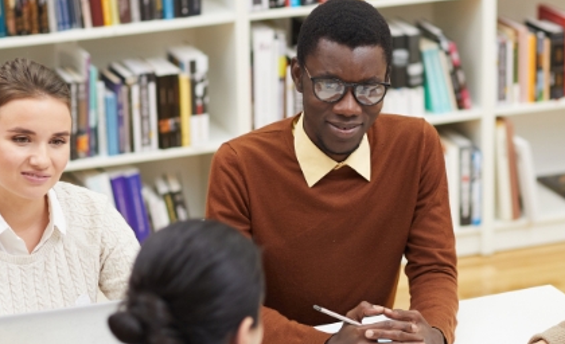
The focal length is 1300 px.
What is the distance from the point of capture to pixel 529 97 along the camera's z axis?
4.29 meters

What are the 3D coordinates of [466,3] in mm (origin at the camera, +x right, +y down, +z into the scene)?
(594, -546, 4201)

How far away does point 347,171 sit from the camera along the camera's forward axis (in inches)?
97.8

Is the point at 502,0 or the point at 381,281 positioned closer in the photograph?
the point at 381,281

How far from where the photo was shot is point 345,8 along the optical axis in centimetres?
236

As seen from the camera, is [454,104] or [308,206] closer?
[308,206]

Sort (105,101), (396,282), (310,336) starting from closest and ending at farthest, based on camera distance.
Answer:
1. (310,336)
2. (396,282)
3. (105,101)

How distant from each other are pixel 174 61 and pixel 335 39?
1.70m

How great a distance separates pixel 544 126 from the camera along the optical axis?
4602mm

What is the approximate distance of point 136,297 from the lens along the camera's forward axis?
1.37m

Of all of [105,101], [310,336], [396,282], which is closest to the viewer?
[310,336]

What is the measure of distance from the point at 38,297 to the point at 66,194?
197mm

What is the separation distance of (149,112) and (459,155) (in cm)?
104

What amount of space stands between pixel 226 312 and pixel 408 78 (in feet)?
9.24

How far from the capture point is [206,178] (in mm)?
4237

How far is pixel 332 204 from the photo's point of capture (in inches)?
97.0

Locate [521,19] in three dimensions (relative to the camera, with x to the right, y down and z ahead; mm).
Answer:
(823, -526, 4466)

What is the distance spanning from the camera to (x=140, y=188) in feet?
13.0

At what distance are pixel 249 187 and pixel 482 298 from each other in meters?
0.50

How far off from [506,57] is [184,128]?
3.56ft

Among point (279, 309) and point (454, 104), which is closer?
point (279, 309)

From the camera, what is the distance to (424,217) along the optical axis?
2.52 meters

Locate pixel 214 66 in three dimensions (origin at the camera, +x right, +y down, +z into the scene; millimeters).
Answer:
(-213, -331, 4099)
